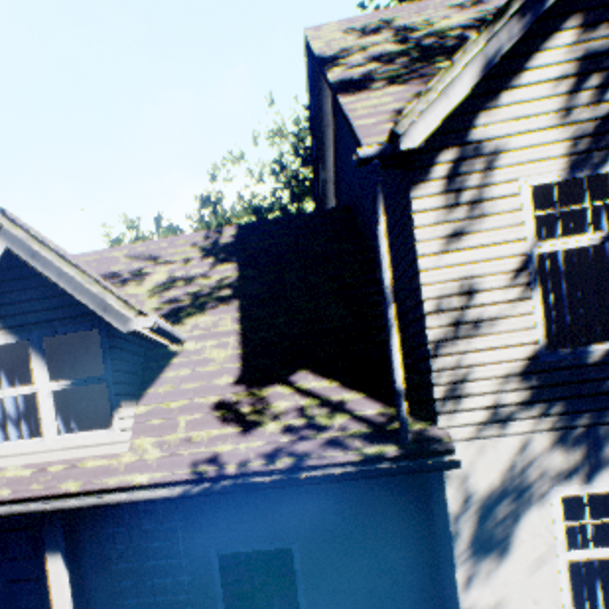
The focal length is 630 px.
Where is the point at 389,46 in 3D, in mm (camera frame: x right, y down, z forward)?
(1176, -3945, 11593)

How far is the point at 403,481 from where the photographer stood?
876 cm

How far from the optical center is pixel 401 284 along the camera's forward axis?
29.8 feet

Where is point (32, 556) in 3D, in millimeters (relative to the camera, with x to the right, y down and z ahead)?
(-4631, 4283, 9602)

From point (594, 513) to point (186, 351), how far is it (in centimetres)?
572

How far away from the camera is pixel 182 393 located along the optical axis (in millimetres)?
8659

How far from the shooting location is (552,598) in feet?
24.2

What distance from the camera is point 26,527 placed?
9679 millimetres

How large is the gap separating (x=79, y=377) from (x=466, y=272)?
4934mm

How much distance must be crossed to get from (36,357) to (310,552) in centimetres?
463

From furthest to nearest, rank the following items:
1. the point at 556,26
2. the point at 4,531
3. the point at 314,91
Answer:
the point at 314,91 > the point at 4,531 > the point at 556,26

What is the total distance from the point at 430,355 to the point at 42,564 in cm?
718

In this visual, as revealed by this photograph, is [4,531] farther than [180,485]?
Yes

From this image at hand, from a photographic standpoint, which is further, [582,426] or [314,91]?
[314,91]

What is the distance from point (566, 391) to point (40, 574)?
8340 millimetres

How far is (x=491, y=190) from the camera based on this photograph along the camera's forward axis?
26.6 feet

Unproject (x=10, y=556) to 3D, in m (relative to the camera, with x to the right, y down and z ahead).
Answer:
(-5.03, 4.30, 9.59)

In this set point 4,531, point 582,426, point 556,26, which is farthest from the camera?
point 4,531

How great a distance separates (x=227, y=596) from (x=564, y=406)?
496 cm

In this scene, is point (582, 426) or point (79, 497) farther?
point (582, 426)

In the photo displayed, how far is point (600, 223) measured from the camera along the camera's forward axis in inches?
328

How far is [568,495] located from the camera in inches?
310

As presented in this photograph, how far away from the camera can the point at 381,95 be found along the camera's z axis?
30.8 ft
